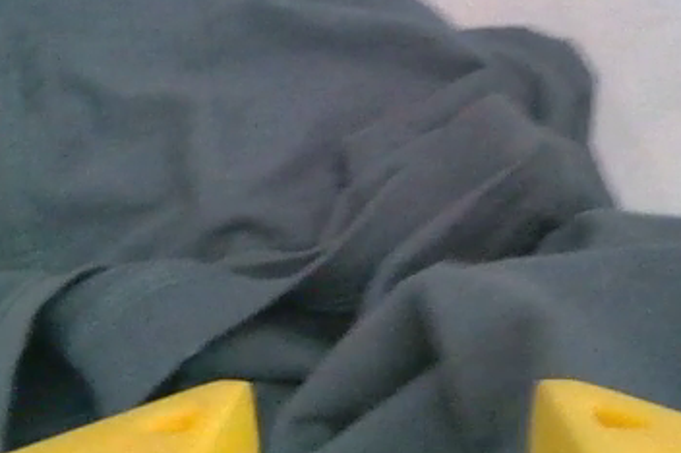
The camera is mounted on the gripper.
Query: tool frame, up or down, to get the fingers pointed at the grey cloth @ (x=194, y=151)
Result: down
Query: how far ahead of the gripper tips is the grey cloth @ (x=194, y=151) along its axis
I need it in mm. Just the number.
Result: 173
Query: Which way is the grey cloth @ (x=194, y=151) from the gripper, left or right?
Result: left
